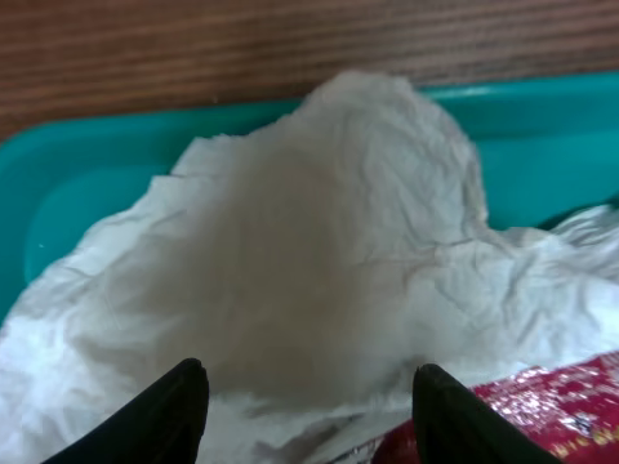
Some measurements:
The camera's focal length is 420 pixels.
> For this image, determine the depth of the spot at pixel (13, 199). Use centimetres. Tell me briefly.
It's roughly 13.7 cm from the lens.
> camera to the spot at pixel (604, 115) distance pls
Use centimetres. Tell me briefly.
11.9 cm from the camera.
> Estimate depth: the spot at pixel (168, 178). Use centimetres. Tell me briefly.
It's about 13.0 cm away.
